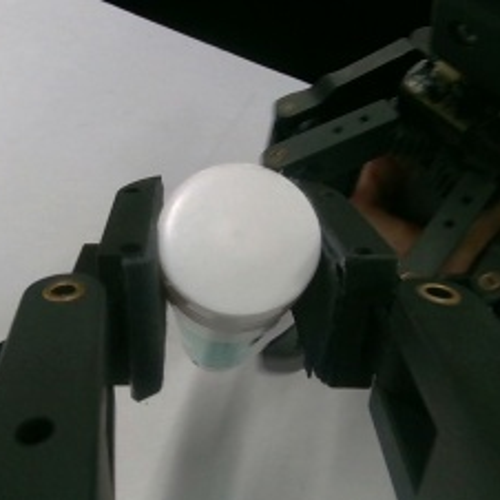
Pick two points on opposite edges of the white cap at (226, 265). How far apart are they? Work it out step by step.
Actual size ≈ 3.0 cm
Edges: (167, 280), (320, 242)
Size in the image = √((320 - 167)² + (280 - 242)²) = 158 px
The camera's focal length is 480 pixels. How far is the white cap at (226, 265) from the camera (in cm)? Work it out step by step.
Depth = focal length · actual size / size in the image = 480 · 3.0 / 158 = 9.1 cm
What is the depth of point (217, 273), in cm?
9.1
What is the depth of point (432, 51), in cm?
16.5
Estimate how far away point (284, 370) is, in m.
0.23
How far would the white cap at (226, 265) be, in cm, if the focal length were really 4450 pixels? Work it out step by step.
Depth = focal length · actual size / size in the image = 4450 · 3.0 / 158 = 84.5 cm
